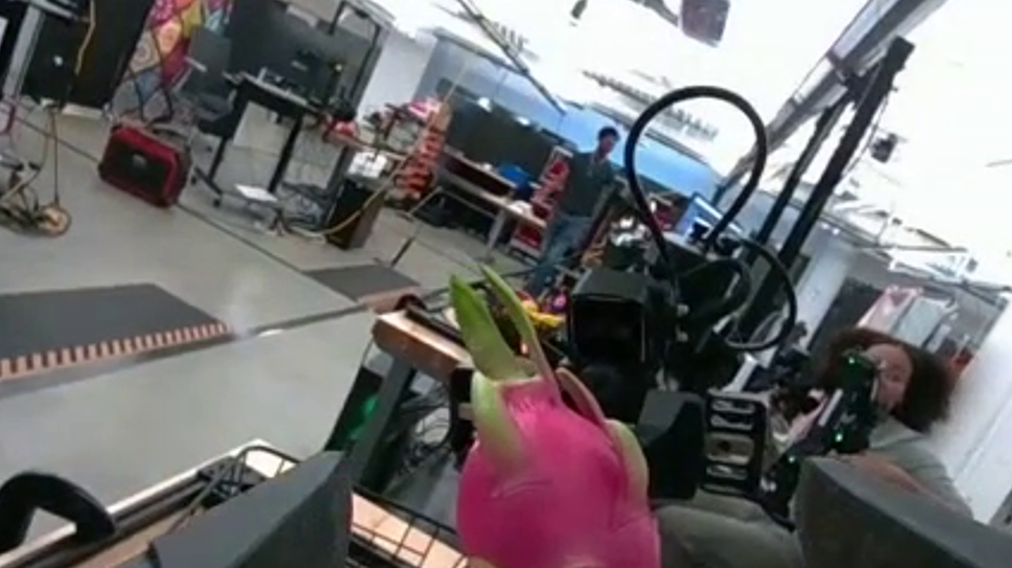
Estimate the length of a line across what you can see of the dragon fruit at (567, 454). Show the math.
True size: about 7.1 cm
Opposite edges: (466, 457), (640, 452)
Size in pixels = sqrt((640 - 466)^2 + (457 - 452)^2) = 174 px
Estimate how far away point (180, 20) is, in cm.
509.7
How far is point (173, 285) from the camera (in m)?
3.759
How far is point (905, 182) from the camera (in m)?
5.099
